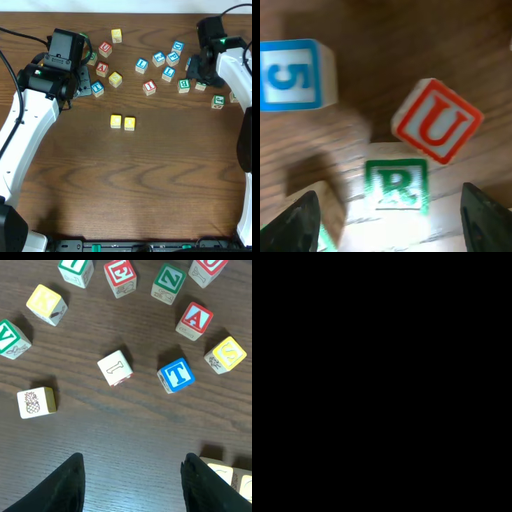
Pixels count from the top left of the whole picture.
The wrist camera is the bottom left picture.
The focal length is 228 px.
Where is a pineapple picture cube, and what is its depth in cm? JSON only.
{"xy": [36, 402], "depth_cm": 24.7}
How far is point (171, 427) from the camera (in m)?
0.279
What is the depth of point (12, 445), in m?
0.273
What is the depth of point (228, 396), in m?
0.284
